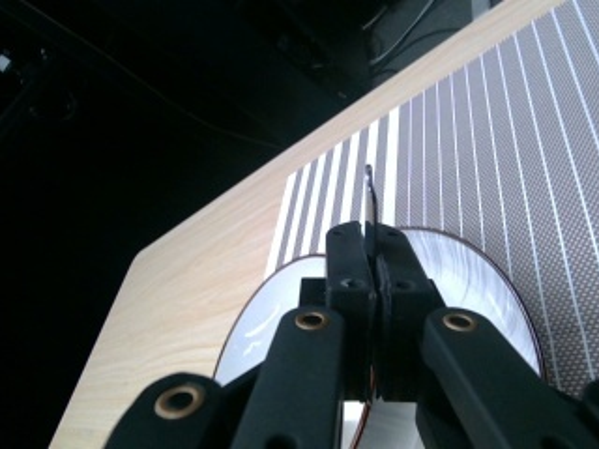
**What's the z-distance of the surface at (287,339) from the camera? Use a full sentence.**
From the lens, the surface at (287,339) is about 2.6in away.

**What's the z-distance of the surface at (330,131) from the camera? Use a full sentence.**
From the lens, the surface at (330,131) is about 16.9in away.

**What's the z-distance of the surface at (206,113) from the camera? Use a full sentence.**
From the lens, the surface at (206,113) is about 63.2in away.

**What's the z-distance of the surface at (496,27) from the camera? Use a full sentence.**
From the lens, the surface at (496,27) is about 11.8in away.

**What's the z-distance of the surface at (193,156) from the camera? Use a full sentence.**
From the lens, the surface at (193,156) is about 66.4in away.

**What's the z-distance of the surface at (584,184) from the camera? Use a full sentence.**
From the lens, the surface at (584,184) is about 7.5in away.

